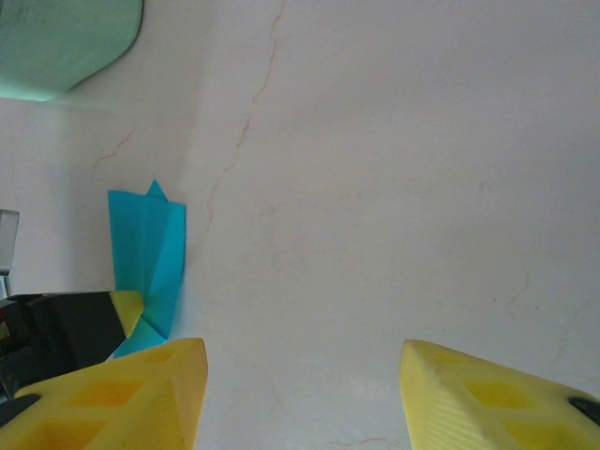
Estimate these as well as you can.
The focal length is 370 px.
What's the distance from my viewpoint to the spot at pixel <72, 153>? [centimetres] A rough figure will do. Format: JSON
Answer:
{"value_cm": 35}
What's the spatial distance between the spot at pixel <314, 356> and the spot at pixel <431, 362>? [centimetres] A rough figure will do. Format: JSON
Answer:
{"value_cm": 13}
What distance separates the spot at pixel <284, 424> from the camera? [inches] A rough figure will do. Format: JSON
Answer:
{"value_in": 9}
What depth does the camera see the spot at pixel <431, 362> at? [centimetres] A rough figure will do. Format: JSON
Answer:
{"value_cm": 8}
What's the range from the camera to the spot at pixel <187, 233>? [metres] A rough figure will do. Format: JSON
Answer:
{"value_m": 0.26}
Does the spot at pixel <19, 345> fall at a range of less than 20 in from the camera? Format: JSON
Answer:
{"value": true}
